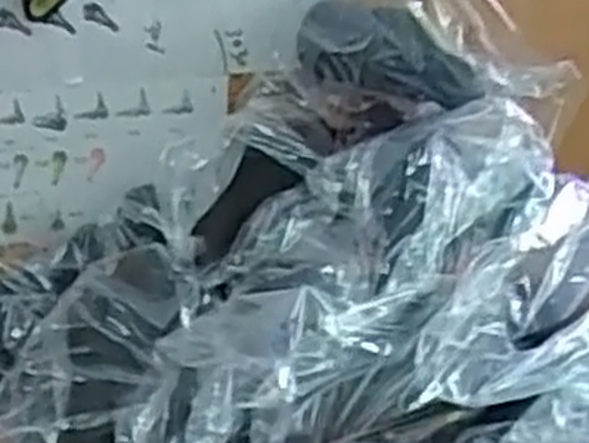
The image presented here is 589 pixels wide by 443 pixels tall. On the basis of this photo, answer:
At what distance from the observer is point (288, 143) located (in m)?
1.09

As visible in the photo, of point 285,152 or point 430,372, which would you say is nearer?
point 430,372

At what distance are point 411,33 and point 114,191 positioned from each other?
40.7 centimetres

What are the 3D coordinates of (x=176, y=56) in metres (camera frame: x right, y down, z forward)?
(-0.136, -0.190, 1.191)

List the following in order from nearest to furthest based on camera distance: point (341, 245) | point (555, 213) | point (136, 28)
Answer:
point (555, 213), point (341, 245), point (136, 28)

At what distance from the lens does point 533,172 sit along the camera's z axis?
3.171ft

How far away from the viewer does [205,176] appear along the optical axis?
45.07 inches

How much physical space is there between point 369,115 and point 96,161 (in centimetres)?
32.4

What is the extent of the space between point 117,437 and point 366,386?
262 millimetres

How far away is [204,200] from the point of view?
1.11 m

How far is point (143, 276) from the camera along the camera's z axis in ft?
3.47

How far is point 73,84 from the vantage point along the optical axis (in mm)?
1161

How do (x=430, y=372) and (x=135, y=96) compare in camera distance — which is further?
(x=135, y=96)

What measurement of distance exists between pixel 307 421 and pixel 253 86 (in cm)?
52.9

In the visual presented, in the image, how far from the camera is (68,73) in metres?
1.15

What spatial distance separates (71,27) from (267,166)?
268mm

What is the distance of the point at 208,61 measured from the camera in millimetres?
1210

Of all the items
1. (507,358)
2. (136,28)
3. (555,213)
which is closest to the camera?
(507,358)

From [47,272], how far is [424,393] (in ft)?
1.81

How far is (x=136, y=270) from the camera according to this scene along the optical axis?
106.0 cm

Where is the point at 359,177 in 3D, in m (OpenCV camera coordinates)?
(0.062, -0.042, 1.027)

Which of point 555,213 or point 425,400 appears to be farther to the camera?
point 555,213

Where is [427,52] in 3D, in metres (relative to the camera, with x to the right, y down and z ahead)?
(0.124, -0.160, 1.009)
